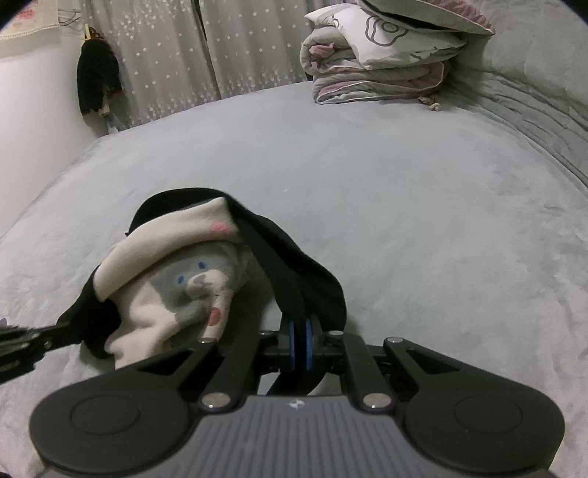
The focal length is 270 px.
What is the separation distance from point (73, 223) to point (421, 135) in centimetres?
87.2

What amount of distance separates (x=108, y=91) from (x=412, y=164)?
288.4 centimetres

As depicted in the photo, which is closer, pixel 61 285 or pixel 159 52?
pixel 61 285

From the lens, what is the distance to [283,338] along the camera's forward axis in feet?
0.346

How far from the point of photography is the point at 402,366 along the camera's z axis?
0.073m

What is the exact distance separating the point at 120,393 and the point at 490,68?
0.920m

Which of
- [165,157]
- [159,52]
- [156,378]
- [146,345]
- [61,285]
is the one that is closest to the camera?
[156,378]

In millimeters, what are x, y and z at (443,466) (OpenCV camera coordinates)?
(27, 39, 33)

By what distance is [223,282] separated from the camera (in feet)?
0.620

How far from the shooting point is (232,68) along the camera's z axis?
2035 millimetres

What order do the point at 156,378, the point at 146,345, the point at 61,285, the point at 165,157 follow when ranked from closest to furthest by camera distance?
the point at 156,378, the point at 146,345, the point at 61,285, the point at 165,157

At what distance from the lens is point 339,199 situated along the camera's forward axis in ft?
1.245

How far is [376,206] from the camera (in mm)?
354

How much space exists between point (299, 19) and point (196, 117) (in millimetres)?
1623

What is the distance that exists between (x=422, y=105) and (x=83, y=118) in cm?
304.8

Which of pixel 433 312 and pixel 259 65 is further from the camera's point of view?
pixel 259 65

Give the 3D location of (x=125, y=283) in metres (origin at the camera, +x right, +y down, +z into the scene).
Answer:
(-0.134, 0.023, 0.186)

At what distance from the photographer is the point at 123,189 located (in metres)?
0.601

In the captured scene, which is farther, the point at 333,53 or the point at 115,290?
the point at 333,53

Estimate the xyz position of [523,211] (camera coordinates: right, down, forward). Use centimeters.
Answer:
(32.4, -6.1, 28.4)

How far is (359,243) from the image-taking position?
1.008ft

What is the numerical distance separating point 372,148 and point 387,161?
66 mm

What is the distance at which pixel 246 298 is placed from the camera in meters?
0.262
